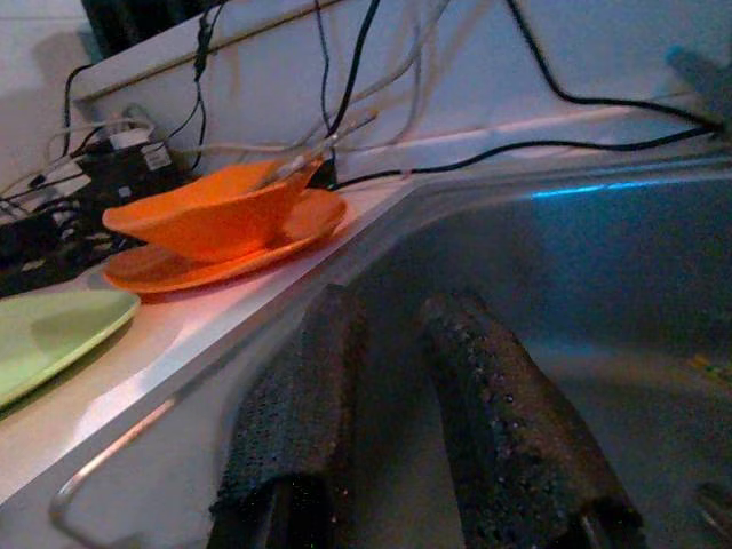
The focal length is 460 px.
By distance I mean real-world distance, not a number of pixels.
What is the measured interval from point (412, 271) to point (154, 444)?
21.4cm

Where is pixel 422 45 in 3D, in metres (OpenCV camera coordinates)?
(0.057, -0.216, 0.439)

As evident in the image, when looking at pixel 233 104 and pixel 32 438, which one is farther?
pixel 233 104

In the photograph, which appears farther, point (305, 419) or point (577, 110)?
point (577, 110)

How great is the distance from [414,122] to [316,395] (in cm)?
45.7

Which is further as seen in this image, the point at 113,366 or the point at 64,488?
the point at 113,366

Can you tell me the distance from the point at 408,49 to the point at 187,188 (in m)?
0.261

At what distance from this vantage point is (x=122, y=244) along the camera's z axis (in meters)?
0.529

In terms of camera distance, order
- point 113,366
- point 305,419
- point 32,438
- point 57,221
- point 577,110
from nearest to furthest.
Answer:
point 305,419
point 32,438
point 113,366
point 577,110
point 57,221

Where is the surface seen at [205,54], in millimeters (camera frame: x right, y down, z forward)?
(-178, -242, 511)

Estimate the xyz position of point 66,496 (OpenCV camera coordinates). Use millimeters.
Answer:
(-114, 87, 175)

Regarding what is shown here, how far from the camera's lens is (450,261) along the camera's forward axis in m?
0.369

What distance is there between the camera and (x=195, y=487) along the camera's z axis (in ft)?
0.554

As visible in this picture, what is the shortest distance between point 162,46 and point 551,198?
53.7 centimetres

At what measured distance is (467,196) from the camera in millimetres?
390

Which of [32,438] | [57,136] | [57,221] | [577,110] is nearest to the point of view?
[32,438]

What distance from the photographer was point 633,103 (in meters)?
0.370

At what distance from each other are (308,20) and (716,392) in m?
0.503

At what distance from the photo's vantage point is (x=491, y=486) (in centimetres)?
6.1

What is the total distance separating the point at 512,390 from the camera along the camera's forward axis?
0.065 meters

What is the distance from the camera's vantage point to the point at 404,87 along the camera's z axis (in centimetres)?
46.9

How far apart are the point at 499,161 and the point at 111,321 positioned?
1.177 feet

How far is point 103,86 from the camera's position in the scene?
708 mm
